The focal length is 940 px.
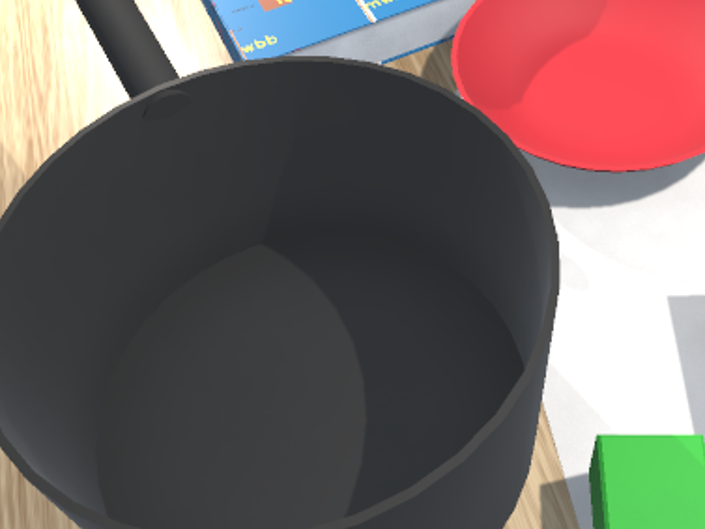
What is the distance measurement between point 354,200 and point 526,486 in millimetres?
153

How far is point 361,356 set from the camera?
0.43 m

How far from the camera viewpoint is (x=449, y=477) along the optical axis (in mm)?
276

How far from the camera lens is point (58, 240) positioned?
379 millimetres

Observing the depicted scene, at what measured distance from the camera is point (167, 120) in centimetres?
39.0

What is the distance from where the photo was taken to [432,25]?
534 millimetres

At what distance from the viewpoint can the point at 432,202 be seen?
1.375 ft

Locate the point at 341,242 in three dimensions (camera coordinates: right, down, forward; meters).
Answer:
(-0.005, -0.011, 0.464)

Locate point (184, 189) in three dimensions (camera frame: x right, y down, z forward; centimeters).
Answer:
(-7.4, -3.3, 42.1)

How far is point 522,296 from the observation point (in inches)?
15.13

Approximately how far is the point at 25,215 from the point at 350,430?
15.6 cm

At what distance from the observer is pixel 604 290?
1.425 feet
